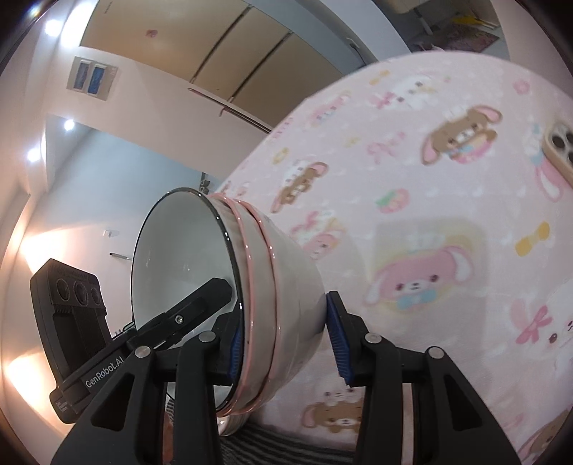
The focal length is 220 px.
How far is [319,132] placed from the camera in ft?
0.921

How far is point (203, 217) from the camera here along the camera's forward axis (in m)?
0.129

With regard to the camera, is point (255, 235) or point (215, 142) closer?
point (255, 235)

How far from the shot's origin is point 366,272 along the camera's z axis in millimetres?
173

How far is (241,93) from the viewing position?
955 millimetres

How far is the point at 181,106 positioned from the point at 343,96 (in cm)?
161.5

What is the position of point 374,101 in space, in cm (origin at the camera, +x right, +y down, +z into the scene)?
(10.9, -16.8, 21.5)

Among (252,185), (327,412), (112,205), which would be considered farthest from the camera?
(112,205)

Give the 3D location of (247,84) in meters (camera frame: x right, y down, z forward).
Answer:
(-0.196, -0.792, 0.915)

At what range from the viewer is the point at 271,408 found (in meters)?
0.194

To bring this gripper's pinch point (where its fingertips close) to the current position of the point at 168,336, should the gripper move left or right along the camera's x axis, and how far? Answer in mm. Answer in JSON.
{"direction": "left", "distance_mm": 67}

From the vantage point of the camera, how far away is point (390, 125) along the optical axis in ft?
0.624

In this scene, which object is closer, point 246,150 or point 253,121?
point 253,121

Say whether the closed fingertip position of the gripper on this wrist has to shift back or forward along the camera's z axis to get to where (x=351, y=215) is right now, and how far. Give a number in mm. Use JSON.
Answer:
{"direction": "forward", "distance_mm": 72}

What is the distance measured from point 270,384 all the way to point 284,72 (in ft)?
3.952

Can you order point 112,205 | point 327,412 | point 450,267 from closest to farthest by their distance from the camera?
1. point 450,267
2. point 327,412
3. point 112,205

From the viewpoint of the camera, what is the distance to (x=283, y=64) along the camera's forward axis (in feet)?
2.753

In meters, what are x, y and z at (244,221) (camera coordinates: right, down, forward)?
(-0.016, -0.007, 0.085)

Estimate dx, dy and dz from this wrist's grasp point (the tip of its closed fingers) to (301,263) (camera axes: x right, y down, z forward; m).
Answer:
(0.006, -0.026, -0.030)

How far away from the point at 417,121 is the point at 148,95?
1844 millimetres

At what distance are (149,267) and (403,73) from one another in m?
0.338

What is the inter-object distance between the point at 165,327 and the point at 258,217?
8.1cm

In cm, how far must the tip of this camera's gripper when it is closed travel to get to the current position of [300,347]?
4.3

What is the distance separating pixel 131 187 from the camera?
2.470 metres

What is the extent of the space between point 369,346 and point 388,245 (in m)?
0.114

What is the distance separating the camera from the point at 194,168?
1891 millimetres

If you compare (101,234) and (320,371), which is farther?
(101,234)
